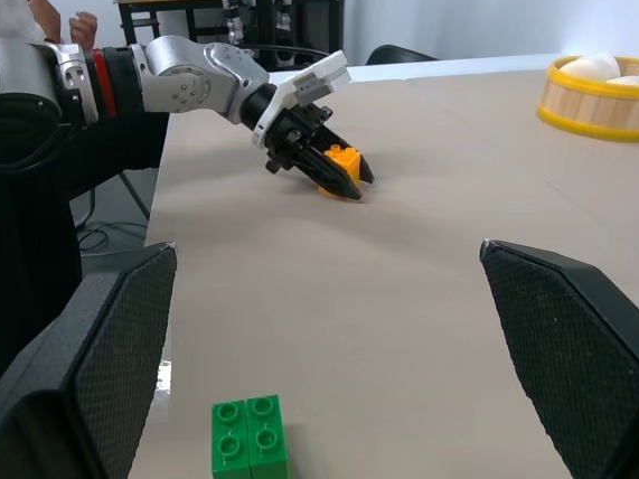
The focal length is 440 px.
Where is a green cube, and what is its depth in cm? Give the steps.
Location: (229, 433)
Edges: (212, 442), (247, 439)
Size in the image = √((247 - 212)² + (442 - 439)²) = 35 px
True size ≈ 1.5 cm
Depth = focal length · true size / size in the image = 440 · 1.5 / 35 = 18.9 cm
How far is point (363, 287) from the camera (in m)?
0.31
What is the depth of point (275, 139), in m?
0.40
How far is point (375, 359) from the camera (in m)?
0.25
